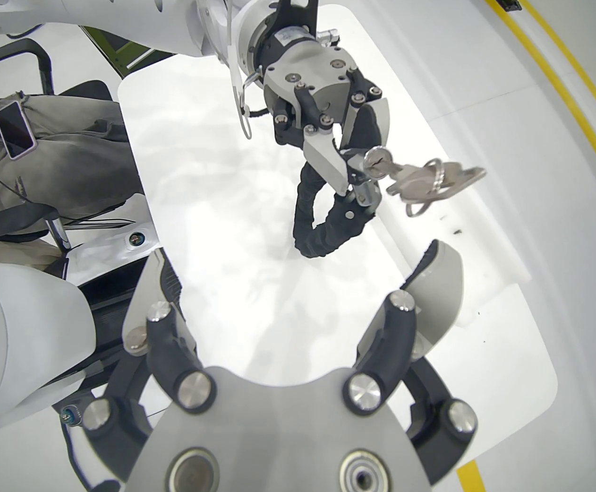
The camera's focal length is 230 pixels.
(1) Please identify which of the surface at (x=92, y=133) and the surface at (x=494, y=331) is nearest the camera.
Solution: the surface at (x=494, y=331)
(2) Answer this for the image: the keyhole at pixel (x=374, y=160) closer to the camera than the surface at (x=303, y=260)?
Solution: yes
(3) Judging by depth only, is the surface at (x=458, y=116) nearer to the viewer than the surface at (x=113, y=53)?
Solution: no
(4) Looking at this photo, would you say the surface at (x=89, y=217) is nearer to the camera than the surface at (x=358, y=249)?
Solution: no
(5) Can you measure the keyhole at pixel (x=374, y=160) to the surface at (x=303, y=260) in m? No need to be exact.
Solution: 0.31 meters
